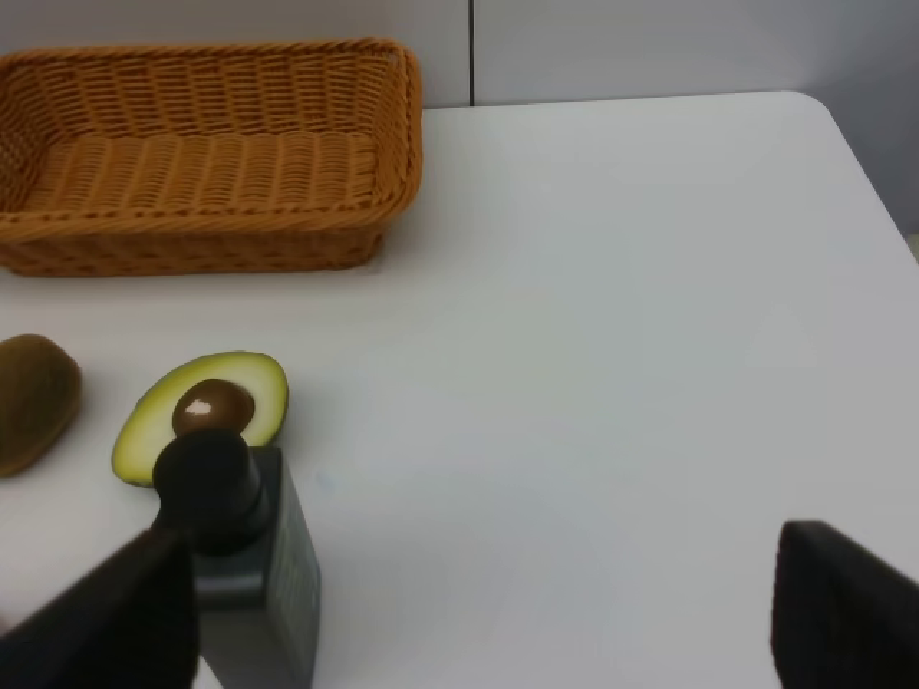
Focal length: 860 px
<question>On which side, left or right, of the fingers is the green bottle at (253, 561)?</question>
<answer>left</answer>
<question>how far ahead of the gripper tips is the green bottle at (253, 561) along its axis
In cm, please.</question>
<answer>15.4</answer>
